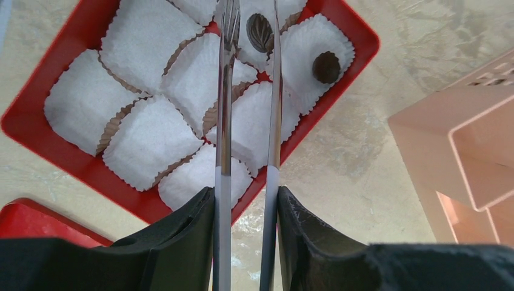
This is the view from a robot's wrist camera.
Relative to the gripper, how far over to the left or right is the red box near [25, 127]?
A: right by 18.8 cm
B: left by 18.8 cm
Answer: B: left by 18.8 cm
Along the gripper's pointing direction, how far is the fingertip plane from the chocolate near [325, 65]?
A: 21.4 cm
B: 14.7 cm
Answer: B: 14.7 cm
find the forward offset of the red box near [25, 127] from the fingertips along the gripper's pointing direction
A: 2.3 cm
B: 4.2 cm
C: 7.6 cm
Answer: C: 7.6 cm
